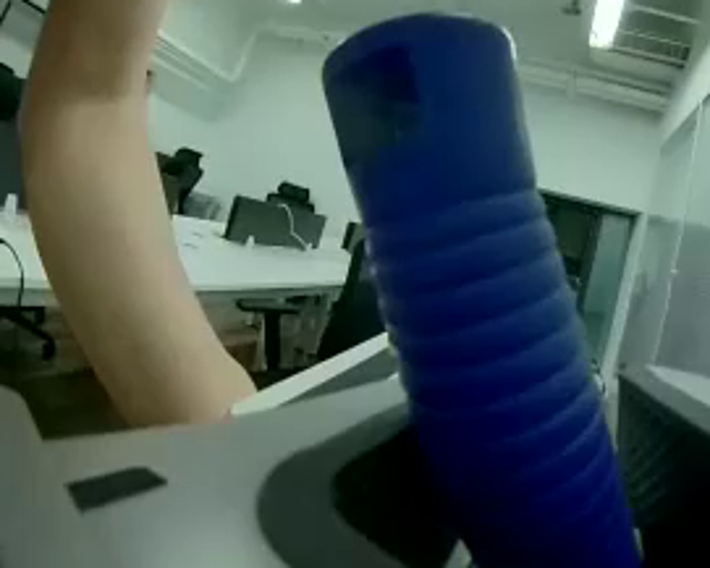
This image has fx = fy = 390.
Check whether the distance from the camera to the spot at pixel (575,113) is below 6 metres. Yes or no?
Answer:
yes
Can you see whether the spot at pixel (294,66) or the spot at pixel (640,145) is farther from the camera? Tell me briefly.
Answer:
The spot at pixel (294,66), I'd say.
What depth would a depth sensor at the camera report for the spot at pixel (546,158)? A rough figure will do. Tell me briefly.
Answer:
3.5 metres or so.
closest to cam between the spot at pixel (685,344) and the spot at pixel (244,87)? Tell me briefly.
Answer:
The spot at pixel (685,344) is in front.
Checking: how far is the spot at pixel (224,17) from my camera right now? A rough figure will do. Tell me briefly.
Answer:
Somewhere near 4.5 metres.
